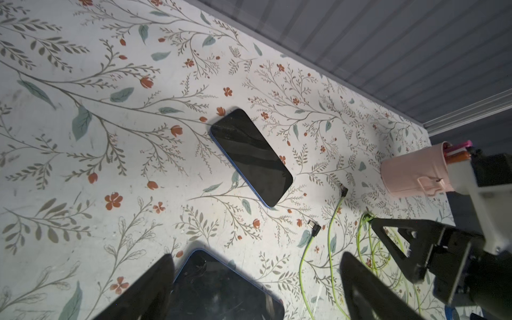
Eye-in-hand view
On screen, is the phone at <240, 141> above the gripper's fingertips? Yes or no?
Yes
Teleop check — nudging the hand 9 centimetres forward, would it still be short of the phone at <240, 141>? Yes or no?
Yes
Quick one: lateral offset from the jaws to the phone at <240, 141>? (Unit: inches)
0.9 inches left
